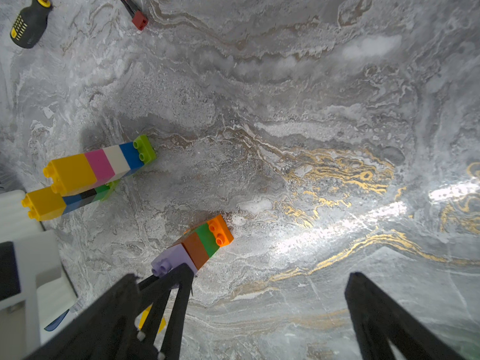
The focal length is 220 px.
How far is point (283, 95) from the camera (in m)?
0.18
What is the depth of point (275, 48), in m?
0.17
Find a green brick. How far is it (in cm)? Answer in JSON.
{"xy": [207, 237], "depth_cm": 23.1}
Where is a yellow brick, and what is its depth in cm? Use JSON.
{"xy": [70, 172], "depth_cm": 21.2}
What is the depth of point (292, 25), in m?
0.16
